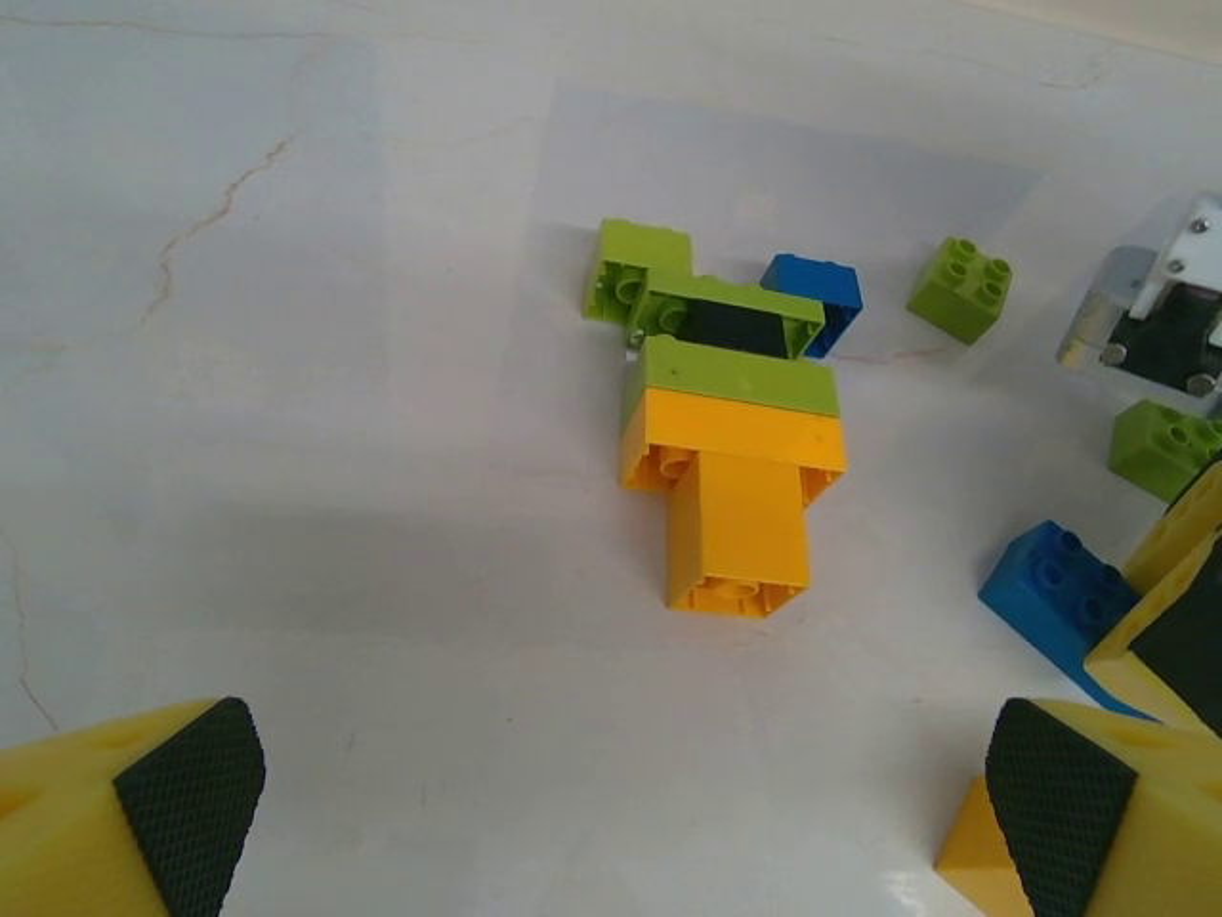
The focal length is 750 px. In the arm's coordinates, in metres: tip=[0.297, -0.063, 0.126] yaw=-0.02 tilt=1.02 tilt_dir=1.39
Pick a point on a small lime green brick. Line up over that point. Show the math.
Small lime green brick: at (959, 287)
Going straight down, the gripper lands at: (513, 824)
Offset right in the image ≈ 0.163 m
Offset up in the image ≈ 0.194 m
Image right, in the arm's axes = (cos(yaw), sin(yaw)) = (cos(-0.02), sin(-0.02)) = (1.000, -0.020)
Image up, in the arm's axes = (-sin(yaw), cos(yaw)) = (0.020, 1.000)
Move = offset right · image right + offset up · image up = 0.163 · (1.000, -0.020) + 0.194 · (0.020, 1.000) = (0.167, 0.191) m
New position = tip + move = (0.297, -0.063) + (0.167, 0.191) = (0.464, 0.128) m
Distance to move = √(0.167² + 0.191²) = 0.254 m
Lined up before moving (within 0.02 m)? 0.254 ≥ 0.02, so no
